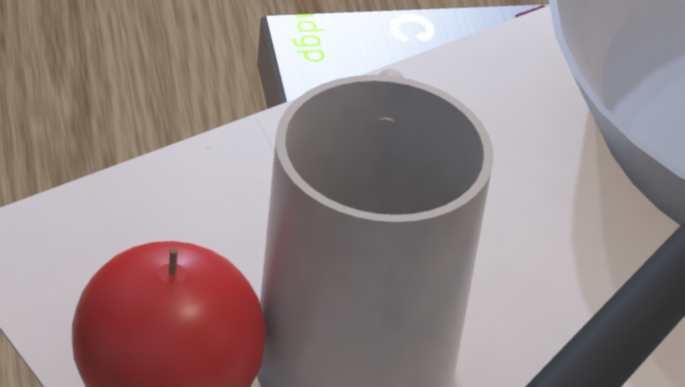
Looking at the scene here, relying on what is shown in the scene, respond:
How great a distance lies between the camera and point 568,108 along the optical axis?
36.35 inches

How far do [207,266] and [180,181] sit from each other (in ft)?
0.38

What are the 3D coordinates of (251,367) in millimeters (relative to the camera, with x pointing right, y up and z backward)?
(-29, -56, -764)

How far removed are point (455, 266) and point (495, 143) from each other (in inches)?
6.42

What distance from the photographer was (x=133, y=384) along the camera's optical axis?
75.0 cm

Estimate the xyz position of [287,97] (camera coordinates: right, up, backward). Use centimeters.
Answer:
(-2.1, 3.7, -91.6)

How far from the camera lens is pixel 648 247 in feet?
2.85

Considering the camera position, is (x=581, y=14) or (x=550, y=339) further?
(x=581, y=14)

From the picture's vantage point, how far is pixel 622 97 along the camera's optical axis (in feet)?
3.03

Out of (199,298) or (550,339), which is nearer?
(199,298)

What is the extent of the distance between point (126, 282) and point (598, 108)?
198 millimetres

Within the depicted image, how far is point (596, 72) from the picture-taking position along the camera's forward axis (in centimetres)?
92.6

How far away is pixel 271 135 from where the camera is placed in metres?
0.90

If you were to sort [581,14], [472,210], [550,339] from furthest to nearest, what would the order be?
[581,14] → [550,339] → [472,210]

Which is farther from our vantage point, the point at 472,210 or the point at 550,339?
the point at 550,339

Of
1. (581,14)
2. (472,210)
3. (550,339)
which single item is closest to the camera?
(472,210)

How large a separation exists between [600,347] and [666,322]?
0.04 metres

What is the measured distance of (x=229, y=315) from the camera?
75.5cm

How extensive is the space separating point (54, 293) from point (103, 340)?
0.08 m

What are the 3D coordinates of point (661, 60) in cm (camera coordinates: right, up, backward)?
(12.6, 5.3, -94.4)

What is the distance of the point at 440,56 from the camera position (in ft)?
3.08

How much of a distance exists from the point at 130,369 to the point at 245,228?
0.12 m

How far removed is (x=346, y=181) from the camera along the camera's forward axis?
79.7 centimetres
